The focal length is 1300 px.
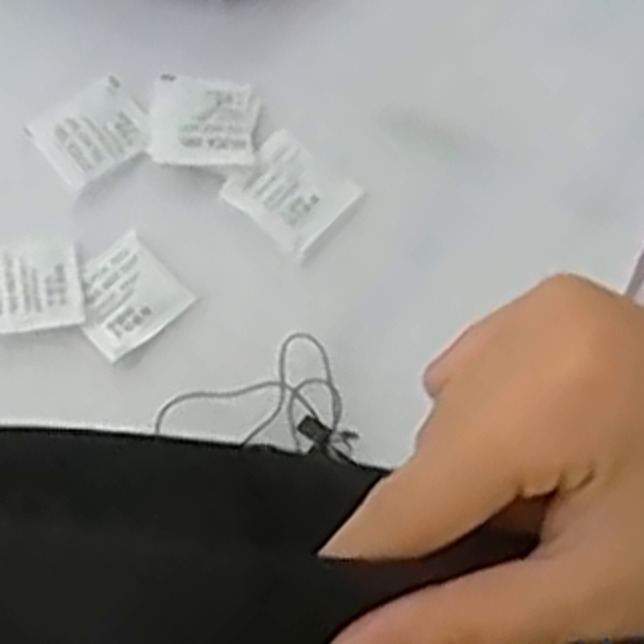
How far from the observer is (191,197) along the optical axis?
0.50 meters

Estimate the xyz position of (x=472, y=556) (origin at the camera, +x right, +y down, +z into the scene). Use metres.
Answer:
(0.032, 0.049, 0.281)

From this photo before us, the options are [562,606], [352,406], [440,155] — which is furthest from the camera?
[440,155]

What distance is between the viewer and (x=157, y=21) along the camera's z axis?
522 millimetres

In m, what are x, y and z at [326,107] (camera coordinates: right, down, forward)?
(0.002, -0.087, 0.518)

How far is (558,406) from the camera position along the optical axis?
0.837 ft

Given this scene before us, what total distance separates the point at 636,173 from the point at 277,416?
0.574ft

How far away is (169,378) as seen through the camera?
475 millimetres

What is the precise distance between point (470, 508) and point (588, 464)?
0.082 feet

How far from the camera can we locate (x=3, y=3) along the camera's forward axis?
520 millimetres

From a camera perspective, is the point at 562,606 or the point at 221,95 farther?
the point at 221,95

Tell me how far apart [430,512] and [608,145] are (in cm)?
29.4

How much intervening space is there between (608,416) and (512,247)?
24.7 cm

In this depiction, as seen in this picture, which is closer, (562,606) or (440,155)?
(562,606)

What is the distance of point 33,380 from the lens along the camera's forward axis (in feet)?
1.54

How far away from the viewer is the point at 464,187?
513 millimetres

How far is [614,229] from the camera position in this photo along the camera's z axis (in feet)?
1.66

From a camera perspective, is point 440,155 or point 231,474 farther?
point 440,155

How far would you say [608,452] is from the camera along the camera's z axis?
0.840 feet

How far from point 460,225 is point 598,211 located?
0.06 meters

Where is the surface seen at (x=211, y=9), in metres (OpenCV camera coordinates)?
(-0.046, -0.129, 0.526)

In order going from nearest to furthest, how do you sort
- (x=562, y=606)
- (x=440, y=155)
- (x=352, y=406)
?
(x=562, y=606)
(x=352, y=406)
(x=440, y=155)
